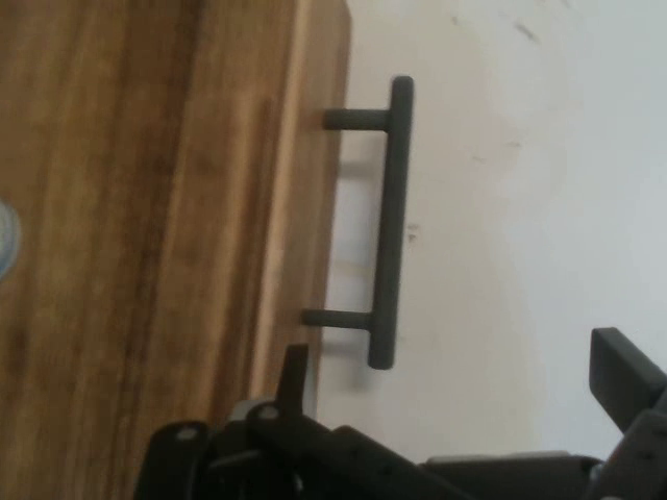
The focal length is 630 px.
Checking: how far is the handle at pixel 386,219 from my camera right now?
Roughly 37.8 cm from the viewpoint.
What distance separates the box at pixel 157,207 from the camera?
Depth: 33.6 cm.
Give me the depth of the spot at 566,32.
It's 44.2 cm away.
Could you figure out which of the spot at 8,351 and the spot at 614,264 is farther away?
The spot at 614,264 lies farther out.
What's the distance from my viewpoint to the spot at 618,165?
41.5 cm, roughly.
Which is closer to where the photo was taken from, the spot at 268,199 or the spot at 298,439?
Going with the spot at 298,439.
Would the spot at 568,389 be more than 60 cm from the camera in this shot?
No
